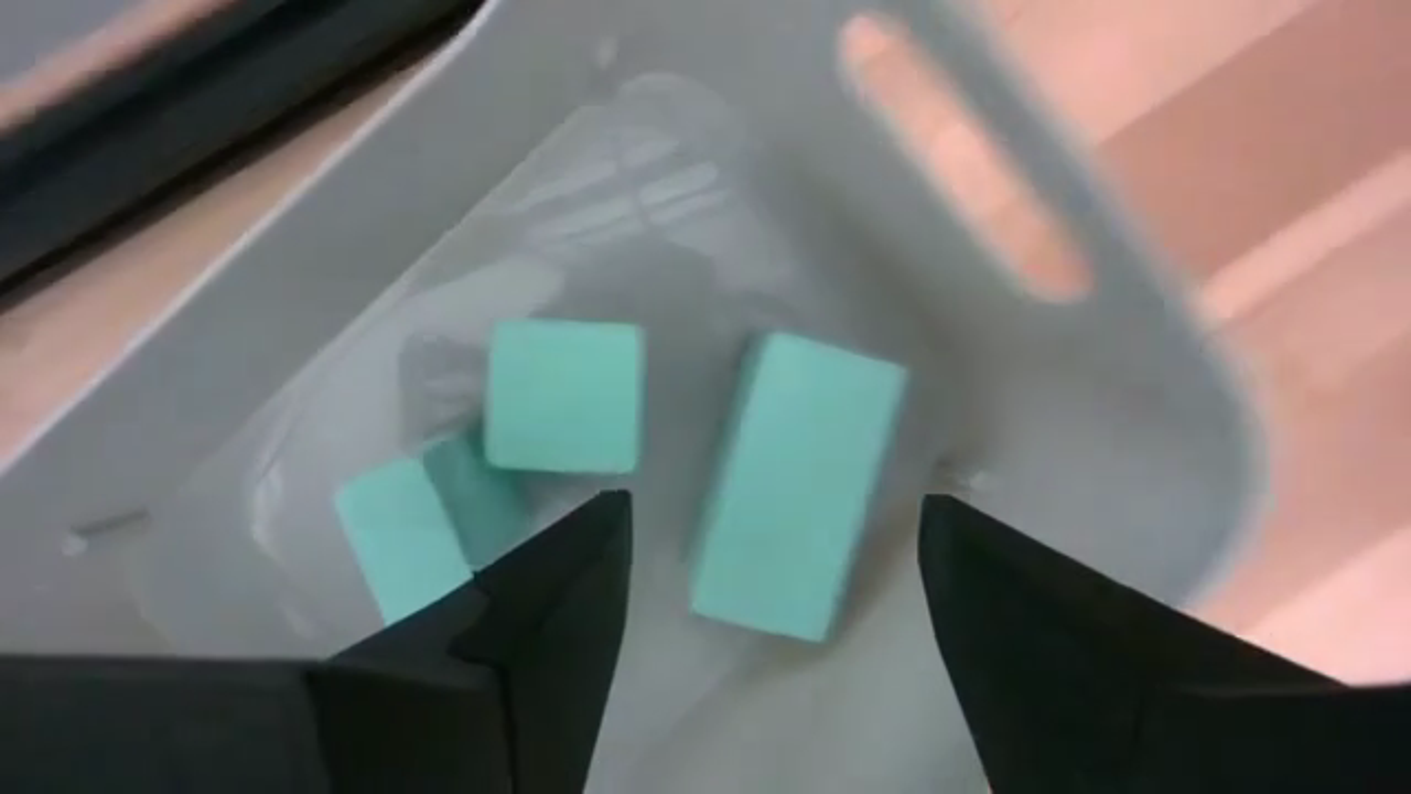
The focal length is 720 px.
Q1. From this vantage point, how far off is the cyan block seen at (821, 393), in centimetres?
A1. 12.6 cm

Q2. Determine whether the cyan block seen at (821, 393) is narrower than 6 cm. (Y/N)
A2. Y

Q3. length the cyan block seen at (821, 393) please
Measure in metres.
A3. 0.053 m

